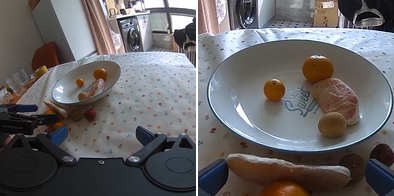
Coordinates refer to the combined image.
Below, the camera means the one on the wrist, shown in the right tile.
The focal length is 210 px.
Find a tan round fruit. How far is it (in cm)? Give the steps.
Position in the image: (332, 124)
Opposite edges: (317, 125), (347, 125)
Span in the image = 347 − 317 = 30 px
Real span ≈ 2.9 cm
Distance from the camera = focal length × real span ÷ span in the image = 210 × 2.9 ÷ 30 = 20.3 cm
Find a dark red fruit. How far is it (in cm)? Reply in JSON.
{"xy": [382, 155], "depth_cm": 17.8}
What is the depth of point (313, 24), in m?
2.363
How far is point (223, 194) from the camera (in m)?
0.162
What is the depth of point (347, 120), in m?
0.214
